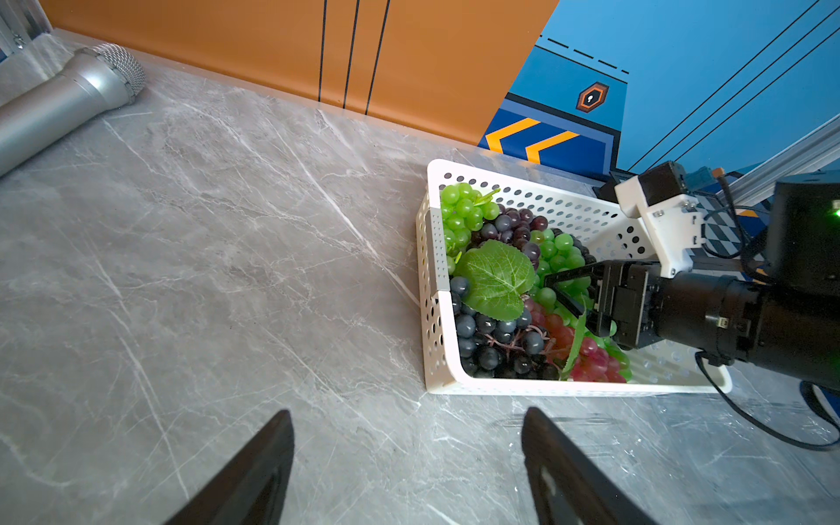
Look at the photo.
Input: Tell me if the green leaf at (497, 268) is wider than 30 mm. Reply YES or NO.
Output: YES
